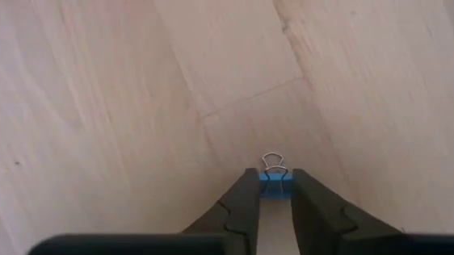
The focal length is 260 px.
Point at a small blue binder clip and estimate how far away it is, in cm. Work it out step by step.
Position in the image: (275, 178)
Edge pixels: (276, 152), (276, 198)
Apparent size = 198 - 152 = 46 px
Real size ≈ 1.9 cm
Depth = focal length · real size / apparent size = 260 · 1.9 / 46 = 10.7 cm
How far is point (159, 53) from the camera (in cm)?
10.6
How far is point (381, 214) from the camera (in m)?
0.11
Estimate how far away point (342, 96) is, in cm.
10.8
